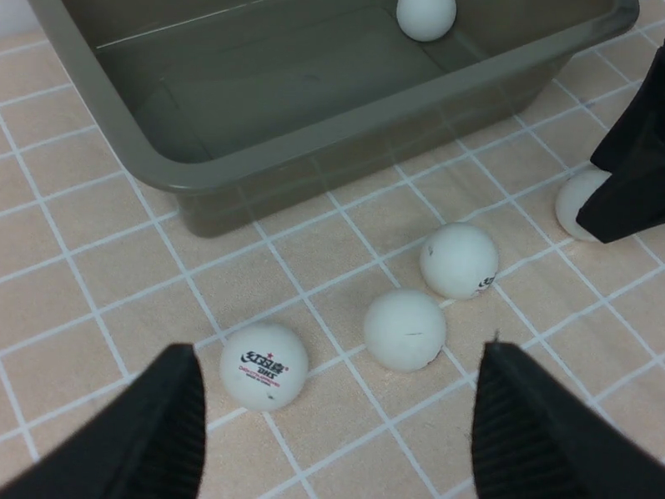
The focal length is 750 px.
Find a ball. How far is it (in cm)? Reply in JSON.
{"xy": [265, 355], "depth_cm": 31.7}
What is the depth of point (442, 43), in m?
0.53
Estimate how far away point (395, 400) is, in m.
0.35
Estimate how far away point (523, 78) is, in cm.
42.3
